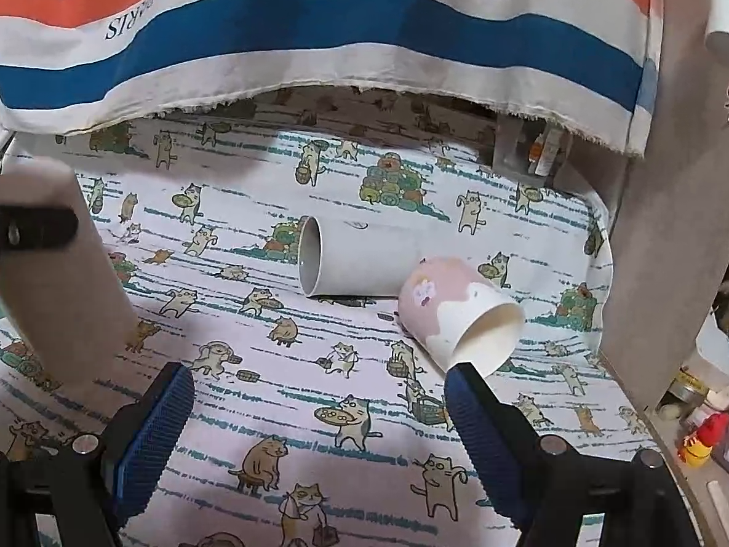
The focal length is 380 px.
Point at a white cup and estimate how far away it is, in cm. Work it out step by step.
Pixel: (345, 258)
Opposite edges: (359, 296), (360, 221)
Apparent size = √((360 − 359)² + (296 − 221)²) = 75 px
Physical size ≈ 7.5 cm
Distance = focal length × physical size ÷ apparent size = 380 × 7.5 ÷ 75 = 38.0 cm
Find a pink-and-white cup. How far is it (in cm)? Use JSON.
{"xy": [454, 311], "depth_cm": 27.3}
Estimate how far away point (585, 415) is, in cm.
26.1
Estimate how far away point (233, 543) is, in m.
0.144
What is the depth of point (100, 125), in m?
0.370
